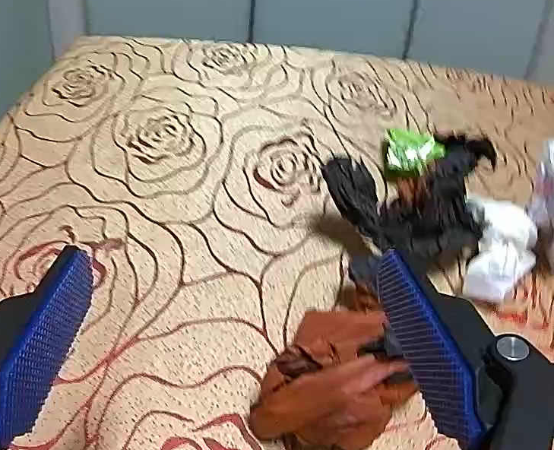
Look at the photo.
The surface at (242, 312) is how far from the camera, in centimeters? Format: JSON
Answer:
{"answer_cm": 23.7}
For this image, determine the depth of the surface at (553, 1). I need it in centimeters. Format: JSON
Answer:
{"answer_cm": 91.1}
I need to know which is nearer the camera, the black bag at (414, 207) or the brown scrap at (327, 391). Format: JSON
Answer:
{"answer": "brown scrap"}
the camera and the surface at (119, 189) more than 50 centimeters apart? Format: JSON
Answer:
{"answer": false}
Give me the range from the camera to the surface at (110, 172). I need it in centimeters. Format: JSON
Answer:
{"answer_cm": 30.2}
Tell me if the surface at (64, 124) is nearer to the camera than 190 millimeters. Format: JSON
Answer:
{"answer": false}
